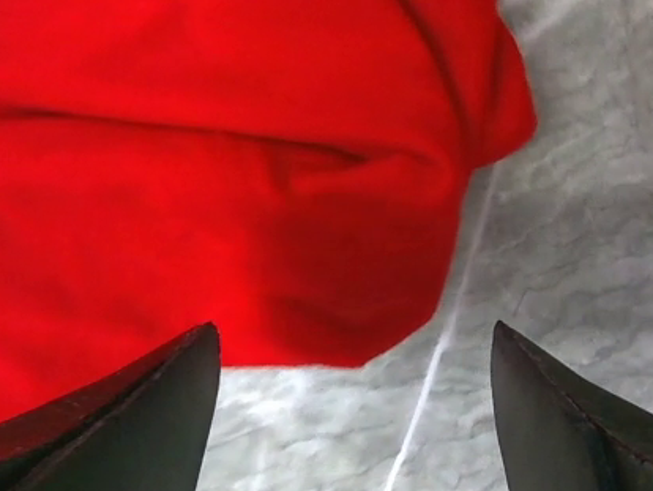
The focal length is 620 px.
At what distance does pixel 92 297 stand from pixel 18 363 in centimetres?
3.5

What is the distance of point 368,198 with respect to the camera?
0.549ft

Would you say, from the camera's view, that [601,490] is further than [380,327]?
No

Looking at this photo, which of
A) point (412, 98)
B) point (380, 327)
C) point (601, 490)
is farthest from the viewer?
point (380, 327)

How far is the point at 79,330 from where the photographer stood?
195 millimetres

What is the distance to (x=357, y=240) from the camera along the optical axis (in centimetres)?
17.1

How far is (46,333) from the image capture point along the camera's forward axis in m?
0.197

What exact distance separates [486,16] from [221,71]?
6.9 centimetres

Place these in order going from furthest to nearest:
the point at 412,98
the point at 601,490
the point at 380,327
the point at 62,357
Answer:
1. the point at 62,357
2. the point at 380,327
3. the point at 412,98
4. the point at 601,490

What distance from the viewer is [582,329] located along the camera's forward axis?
0.175 m

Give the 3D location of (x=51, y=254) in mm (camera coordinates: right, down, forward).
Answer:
(-82, 3, 191)

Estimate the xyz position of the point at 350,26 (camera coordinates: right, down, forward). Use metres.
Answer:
(0.006, -0.055, 0.158)

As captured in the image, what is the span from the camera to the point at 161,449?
111 millimetres

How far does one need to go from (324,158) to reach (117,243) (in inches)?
2.60

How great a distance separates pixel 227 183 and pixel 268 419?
77mm

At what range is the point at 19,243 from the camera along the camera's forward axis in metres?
0.191

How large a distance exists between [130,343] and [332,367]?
62 millimetres

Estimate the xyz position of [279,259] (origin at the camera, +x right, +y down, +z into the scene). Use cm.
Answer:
(-1.3, 0.4, 17.5)

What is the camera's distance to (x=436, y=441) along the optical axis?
191mm

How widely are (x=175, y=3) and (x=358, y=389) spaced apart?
120 millimetres

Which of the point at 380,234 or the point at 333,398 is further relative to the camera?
the point at 333,398

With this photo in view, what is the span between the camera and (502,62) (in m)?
0.155

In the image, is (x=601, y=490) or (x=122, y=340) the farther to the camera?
(x=122, y=340)
